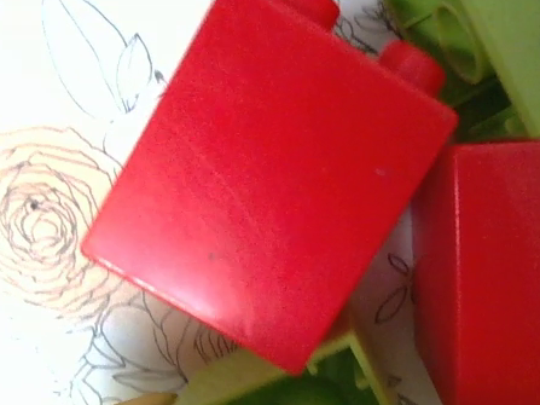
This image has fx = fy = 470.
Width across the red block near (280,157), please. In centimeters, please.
3.1 cm
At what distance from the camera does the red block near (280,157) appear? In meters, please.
0.056 m
